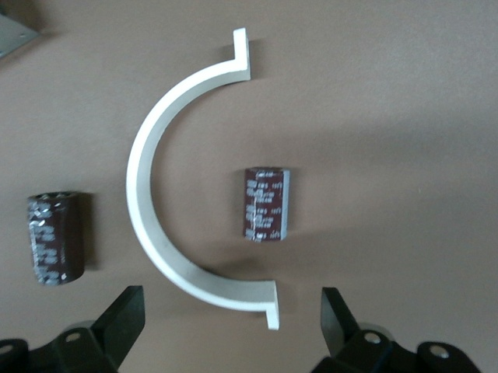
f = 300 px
How wide is the dark electrolytic capacitor at column 267, row 183 where the fingers would close on it?
Answer: 2.8 centimeters
How much does the dark electrolytic capacitor at column 267, row 183 measure along its longest side?
Answer: 4.8 centimeters
What's the z-distance of the white C-shaped bracket from the camera?
Answer: 21.4 centimeters
